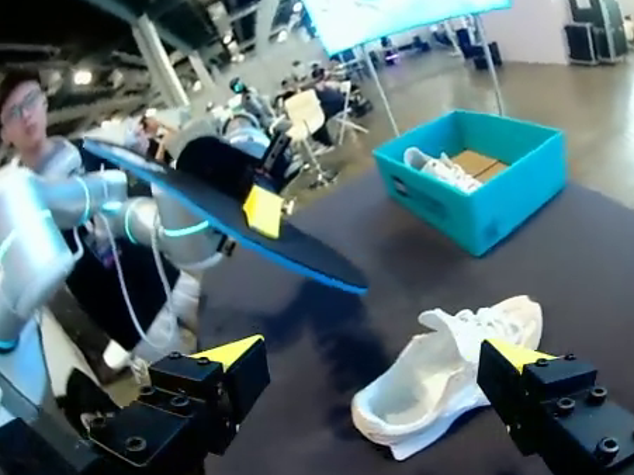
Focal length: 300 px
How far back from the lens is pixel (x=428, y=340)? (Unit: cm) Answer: 30.9 cm
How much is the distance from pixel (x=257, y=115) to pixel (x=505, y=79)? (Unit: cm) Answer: 385.1 cm
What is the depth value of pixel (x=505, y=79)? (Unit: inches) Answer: 140.0 in
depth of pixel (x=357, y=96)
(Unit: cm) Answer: 446.0 cm
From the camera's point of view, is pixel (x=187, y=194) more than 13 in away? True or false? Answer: False
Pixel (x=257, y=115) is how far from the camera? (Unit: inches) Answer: 126.0 in
